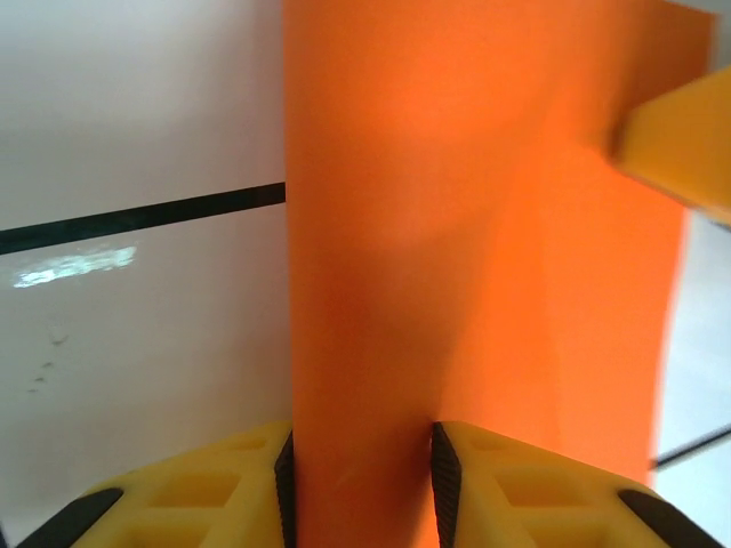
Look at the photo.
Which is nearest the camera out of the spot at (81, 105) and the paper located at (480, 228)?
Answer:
the spot at (81, 105)
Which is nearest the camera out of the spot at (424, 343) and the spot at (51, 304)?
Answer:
the spot at (51, 304)
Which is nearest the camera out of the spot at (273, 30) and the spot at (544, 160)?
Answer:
the spot at (273, 30)
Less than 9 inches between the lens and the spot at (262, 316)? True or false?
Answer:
true
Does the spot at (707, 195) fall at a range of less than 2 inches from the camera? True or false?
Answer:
false
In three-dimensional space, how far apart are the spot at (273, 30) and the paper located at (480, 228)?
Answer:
2.3 inches
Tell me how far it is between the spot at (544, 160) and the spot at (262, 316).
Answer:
2.9 inches
